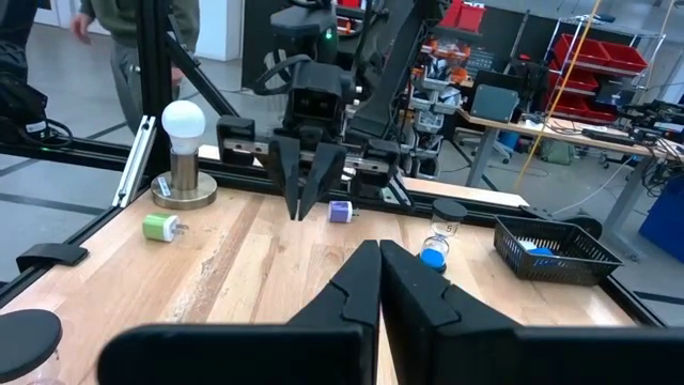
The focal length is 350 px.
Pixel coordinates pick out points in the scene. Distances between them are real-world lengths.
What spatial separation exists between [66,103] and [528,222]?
12.467 ft

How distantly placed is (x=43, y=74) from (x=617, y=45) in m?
6.46

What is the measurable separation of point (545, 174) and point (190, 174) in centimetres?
385.8

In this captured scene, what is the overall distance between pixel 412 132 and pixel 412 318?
2.24m

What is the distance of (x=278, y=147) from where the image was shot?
33.0cm

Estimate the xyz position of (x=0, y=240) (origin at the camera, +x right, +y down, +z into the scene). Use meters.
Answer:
(-1.491, 0.199, 1.498)

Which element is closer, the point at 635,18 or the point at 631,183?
the point at 631,183

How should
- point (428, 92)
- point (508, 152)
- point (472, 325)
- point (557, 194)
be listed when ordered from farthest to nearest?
point (508, 152) → point (557, 194) → point (428, 92) → point (472, 325)

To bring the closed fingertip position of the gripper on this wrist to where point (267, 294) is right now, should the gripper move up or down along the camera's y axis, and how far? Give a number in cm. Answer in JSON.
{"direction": "down", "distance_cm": 9.6}

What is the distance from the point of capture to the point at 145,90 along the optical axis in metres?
0.53

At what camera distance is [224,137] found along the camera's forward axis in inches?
13.49

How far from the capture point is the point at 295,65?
32.7cm

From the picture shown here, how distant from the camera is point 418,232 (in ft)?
1.91

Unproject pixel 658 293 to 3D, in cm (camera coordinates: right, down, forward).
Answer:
(191.3, 60.1, 208.6)

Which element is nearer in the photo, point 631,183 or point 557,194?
point 631,183

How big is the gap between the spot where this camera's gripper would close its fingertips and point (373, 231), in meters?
0.45

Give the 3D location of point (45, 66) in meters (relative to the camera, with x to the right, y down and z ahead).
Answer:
(-3.337, -1.427, 3.851)

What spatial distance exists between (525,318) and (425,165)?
1936 mm

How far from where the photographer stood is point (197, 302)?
36.9cm

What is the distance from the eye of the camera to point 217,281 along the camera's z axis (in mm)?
400

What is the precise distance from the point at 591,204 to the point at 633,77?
2292 mm

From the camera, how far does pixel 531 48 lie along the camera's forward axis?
4340mm

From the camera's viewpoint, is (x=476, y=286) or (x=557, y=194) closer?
(x=476, y=286)

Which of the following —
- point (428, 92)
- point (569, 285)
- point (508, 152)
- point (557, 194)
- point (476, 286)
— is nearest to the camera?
point (476, 286)

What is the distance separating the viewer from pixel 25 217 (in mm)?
1654

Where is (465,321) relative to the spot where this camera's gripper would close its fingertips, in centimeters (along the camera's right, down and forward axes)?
(1.0, 0.3, -5.1)

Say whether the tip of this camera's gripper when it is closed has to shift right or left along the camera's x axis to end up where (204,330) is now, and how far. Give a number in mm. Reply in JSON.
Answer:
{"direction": "left", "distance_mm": 25}
